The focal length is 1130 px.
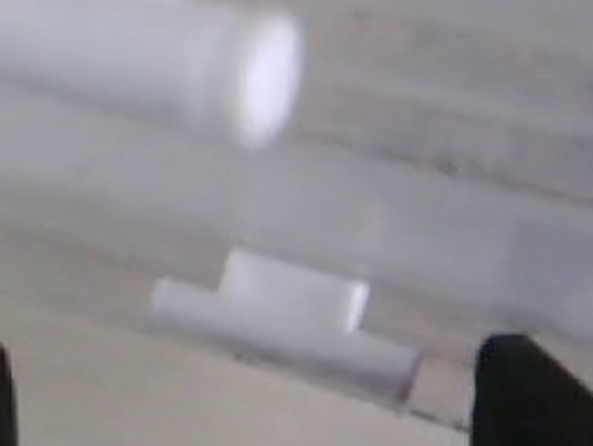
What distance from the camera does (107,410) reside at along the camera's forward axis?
0.523ft

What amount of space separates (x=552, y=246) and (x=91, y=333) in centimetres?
6.5

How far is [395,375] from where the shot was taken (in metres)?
0.120

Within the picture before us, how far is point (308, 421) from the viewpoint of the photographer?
0.506ft

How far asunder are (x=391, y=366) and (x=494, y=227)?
40 millimetres

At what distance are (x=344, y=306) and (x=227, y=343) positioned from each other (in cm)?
1.4

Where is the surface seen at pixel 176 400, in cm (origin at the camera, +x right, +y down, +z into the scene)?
(-1.6, 2.4, 15.8)

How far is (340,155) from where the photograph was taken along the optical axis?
160 millimetres

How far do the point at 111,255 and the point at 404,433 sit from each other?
4.9 cm

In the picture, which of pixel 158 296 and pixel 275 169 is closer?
pixel 158 296

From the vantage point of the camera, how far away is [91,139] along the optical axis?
0.547ft

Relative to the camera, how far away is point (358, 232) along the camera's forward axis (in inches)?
6.18

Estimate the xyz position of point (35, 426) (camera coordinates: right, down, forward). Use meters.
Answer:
(-0.036, 0.028, 0.160)

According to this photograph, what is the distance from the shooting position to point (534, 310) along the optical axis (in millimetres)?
150

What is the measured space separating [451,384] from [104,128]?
61 mm

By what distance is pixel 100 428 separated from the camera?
0.520 ft

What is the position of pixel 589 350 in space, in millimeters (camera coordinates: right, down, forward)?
(37, 16, 149)

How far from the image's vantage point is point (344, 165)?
0.159 meters
